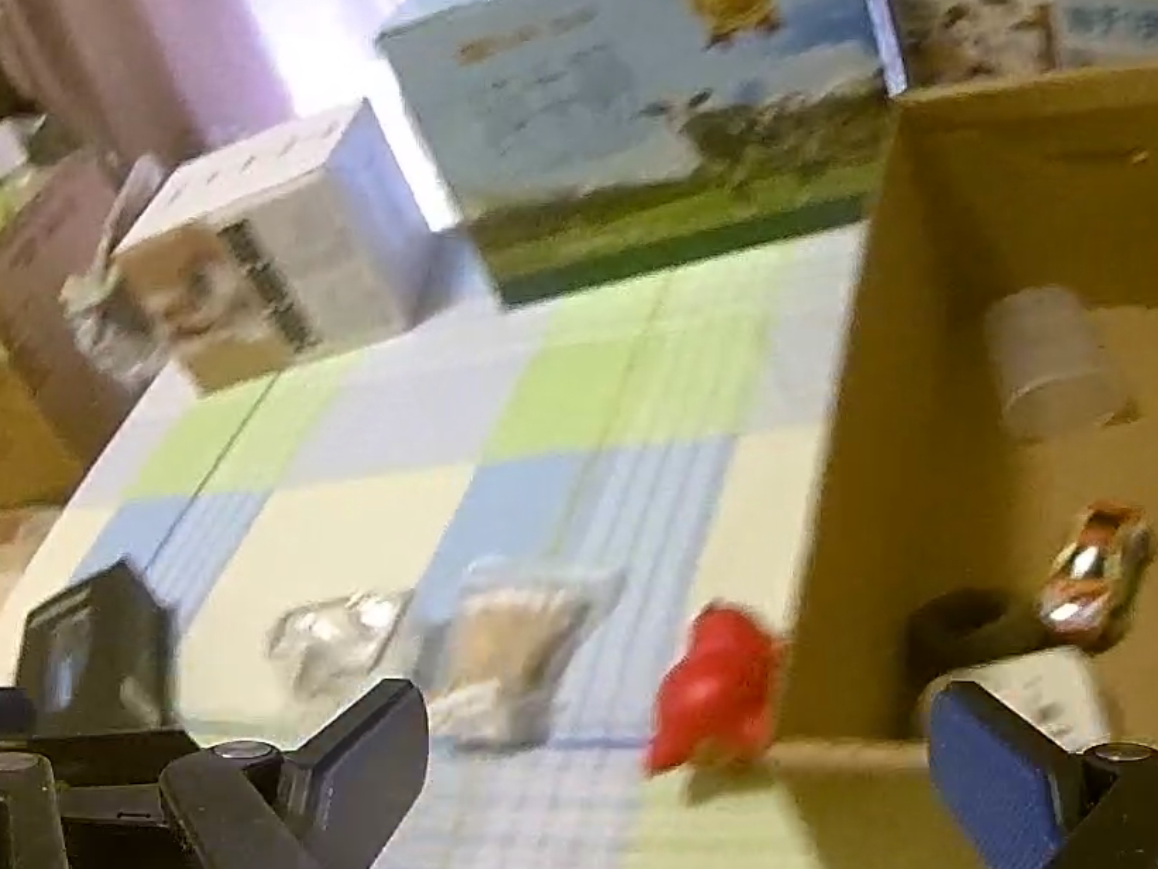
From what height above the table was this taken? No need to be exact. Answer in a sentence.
The camera is 32 cm above the table.
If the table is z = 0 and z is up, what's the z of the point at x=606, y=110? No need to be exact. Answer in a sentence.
Relative to the table, the height of the point at x=606, y=110 is 11 cm.
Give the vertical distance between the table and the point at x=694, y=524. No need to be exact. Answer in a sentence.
Measured up from the table, the point at x=694, y=524 is at 0 cm.
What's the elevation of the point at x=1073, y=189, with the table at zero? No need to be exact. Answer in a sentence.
Measured up from the table, the point at x=1073, y=189 is at 7 cm.
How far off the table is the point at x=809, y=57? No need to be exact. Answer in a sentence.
Relative to the table, the height of the point at x=809, y=57 is 12 cm.
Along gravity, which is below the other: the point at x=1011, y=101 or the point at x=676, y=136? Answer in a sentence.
The one that's lower is the point at x=676, y=136.
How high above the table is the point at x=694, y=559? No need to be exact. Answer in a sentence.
The point at x=694, y=559 is 0 cm above the table.
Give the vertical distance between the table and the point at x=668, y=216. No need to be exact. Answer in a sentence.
Relative to the table, the height of the point at x=668, y=216 is 4 cm.
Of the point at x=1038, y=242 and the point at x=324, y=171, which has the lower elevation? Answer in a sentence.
The one that's lower is the point at x=1038, y=242.
